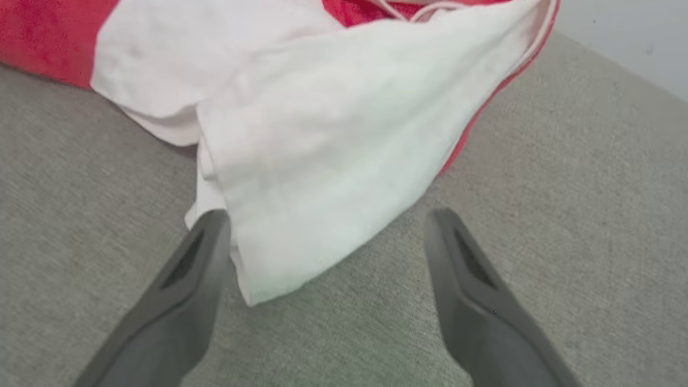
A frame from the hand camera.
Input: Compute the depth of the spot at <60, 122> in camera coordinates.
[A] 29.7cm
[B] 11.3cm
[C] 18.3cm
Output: [C]
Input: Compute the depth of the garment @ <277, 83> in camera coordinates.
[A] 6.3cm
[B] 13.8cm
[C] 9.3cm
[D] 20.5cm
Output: [B]
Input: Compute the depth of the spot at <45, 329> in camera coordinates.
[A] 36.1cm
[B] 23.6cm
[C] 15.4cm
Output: [C]
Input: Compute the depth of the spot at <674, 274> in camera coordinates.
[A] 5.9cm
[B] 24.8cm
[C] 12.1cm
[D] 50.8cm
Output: [B]
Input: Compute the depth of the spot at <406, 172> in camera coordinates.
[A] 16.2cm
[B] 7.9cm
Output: [A]
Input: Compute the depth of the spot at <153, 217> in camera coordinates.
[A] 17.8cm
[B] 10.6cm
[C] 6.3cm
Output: [A]
